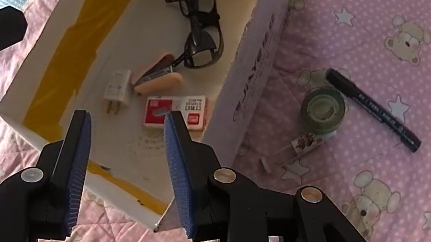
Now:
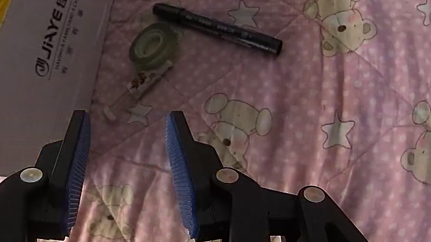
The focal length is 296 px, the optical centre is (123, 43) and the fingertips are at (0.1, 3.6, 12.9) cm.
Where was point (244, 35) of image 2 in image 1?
[400, 129]
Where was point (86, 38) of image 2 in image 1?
[261, 81]
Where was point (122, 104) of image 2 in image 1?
[279, 158]
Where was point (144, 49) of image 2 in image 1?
[313, 111]
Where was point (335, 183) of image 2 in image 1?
out of view
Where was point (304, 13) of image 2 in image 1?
out of view
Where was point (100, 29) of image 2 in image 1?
[268, 73]
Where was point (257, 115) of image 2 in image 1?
[390, 196]
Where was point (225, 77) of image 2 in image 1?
[374, 159]
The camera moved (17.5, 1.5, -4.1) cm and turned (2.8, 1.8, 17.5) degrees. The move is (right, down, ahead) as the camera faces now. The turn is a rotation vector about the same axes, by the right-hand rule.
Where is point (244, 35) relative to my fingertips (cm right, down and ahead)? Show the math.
Same point in image 1: (400, 129)
Lens distortion: too large to triangulate
Estimated depth ≈ 22.6 cm
Right of the camera ≈ 9.8 cm
Down from the camera ≈ -0.6 cm
Offset = (right, down, depth) − fingertips = (9.8, -0.6, 22.6) − (0.1, 3.6, 12.9) = (9.7, -4.2, 9.7) cm
Is that point where the fingertips would close? no
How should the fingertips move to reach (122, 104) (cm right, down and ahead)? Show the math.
Same point in image 1: (279, 158)
Lens distortion: too large to triangulate
Estimated depth ≈ 28.7 cm
Right of the camera ≈ -0.1 cm
Down from the camera ≈ 6.1 cm
Offset = (right, down, depth) − fingertips = (-0.1, 6.1, 28.7) − (0.1, 3.6, 12.9) = (-0.2, 2.5, 15.8) cm
Is that point where the fingertips would close? no
